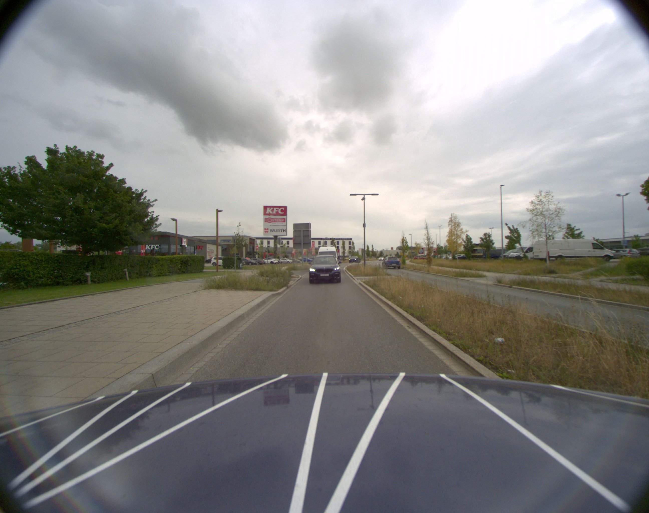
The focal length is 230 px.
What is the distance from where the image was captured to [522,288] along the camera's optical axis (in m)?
10.7

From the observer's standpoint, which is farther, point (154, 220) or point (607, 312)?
point (154, 220)

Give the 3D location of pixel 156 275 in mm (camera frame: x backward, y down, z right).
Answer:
(-15065, 1067, -11210)

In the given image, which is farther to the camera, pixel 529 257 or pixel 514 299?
pixel 529 257

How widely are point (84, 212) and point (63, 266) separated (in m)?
2.59

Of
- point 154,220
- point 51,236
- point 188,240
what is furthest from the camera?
point 188,240

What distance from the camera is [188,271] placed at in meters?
18.3

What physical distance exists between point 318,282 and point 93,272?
444 inches

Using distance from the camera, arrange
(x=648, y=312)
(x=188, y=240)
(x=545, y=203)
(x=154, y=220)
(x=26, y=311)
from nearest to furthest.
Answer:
(x=26, y=311) → (x=648, y=312) → (x=154, y=220) → (x=545, y=203) → (x=188, y=240)

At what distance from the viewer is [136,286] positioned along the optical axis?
414 inches

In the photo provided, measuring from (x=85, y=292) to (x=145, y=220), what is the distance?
15.2 feet

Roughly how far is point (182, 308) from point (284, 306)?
118 inches

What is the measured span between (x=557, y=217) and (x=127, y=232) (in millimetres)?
28697

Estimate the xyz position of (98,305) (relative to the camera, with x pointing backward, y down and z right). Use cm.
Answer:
(-676, 139, -674)

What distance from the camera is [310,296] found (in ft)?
31.6

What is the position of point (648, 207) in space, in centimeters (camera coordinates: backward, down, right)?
(-695, -157, 985)

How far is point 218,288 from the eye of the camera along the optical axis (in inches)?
383

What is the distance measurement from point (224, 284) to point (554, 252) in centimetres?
3293

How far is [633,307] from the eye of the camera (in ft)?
22.5

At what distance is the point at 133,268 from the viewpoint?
13.2 m

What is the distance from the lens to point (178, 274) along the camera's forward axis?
674 inches

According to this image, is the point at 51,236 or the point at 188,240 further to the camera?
the point at 188,240

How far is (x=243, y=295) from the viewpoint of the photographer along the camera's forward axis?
9220 millimetres
